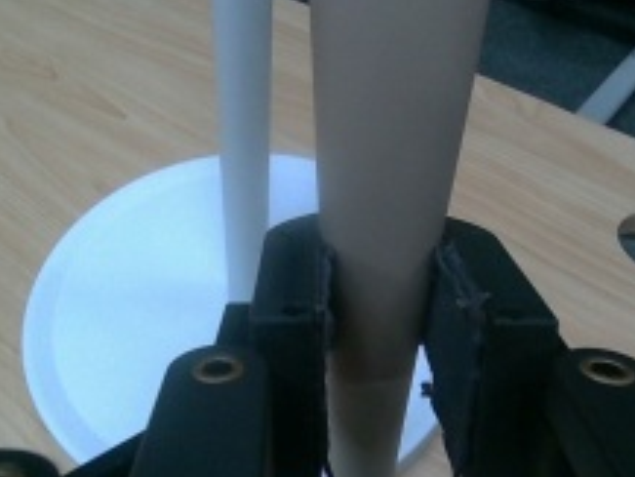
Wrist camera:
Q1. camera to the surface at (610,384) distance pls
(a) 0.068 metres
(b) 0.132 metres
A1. (a) 0.068 metres

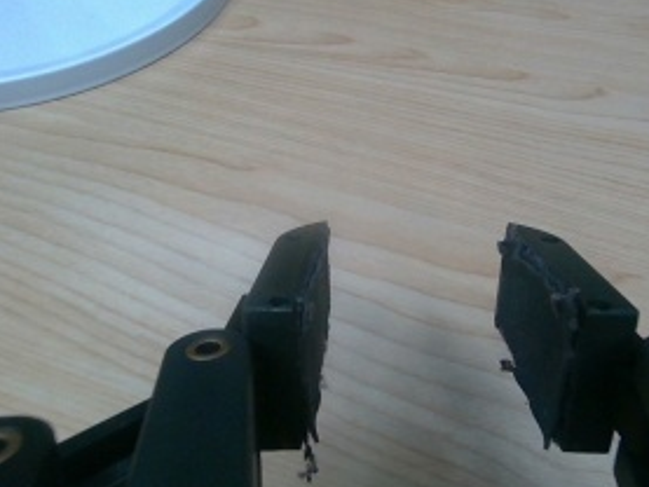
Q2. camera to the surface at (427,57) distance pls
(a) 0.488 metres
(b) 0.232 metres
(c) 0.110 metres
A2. (b) 0.232 metres

